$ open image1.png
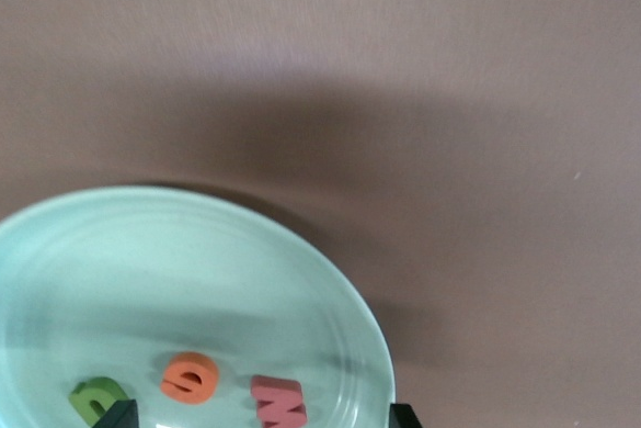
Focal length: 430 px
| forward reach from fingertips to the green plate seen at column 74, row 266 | 2.4 cm |
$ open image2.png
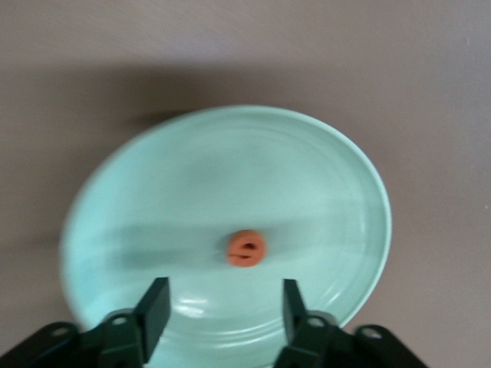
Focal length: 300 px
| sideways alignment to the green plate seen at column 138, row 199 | Left 5.2 cm |
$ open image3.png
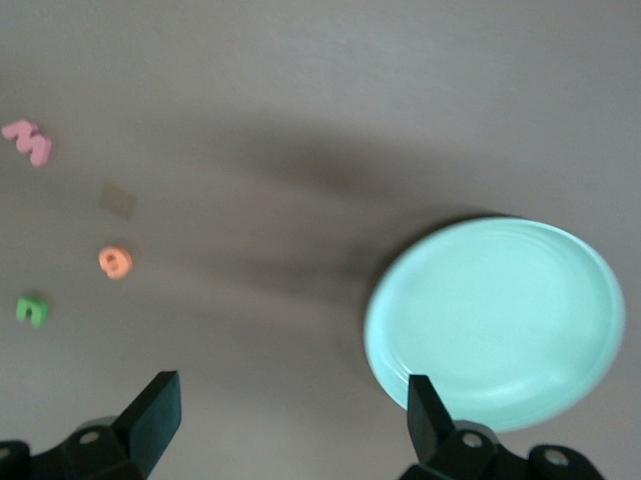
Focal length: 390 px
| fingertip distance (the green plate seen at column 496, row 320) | 22.5 cm |
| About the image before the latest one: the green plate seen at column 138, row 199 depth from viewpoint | 17.0 cm |
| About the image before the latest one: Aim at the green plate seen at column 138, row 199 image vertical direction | Up |
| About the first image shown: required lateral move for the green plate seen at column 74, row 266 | Left |
